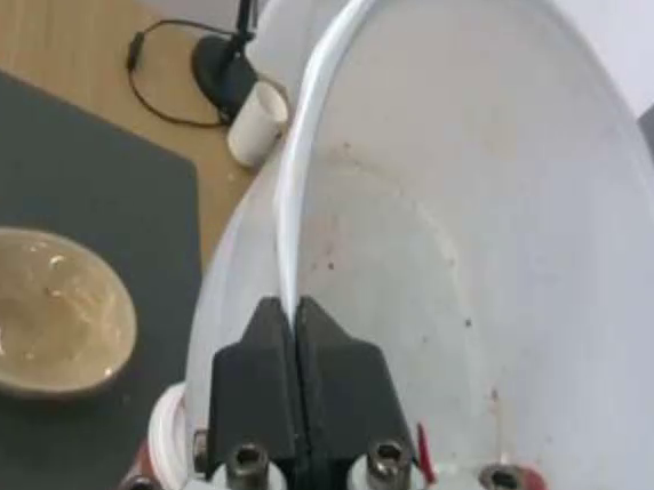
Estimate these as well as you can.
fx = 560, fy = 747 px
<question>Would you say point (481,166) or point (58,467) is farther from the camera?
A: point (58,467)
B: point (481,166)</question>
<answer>A</answer>
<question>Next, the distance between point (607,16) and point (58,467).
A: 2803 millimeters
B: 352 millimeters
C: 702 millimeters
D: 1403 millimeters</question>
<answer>C</answer>
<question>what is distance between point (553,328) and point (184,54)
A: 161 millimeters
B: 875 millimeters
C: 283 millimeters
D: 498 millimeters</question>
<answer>B</answer>
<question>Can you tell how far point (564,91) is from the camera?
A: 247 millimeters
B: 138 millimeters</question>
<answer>A</answer>
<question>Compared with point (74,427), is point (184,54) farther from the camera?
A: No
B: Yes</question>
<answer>B</answer>
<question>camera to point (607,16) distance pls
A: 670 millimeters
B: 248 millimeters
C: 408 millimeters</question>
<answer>A</answer>
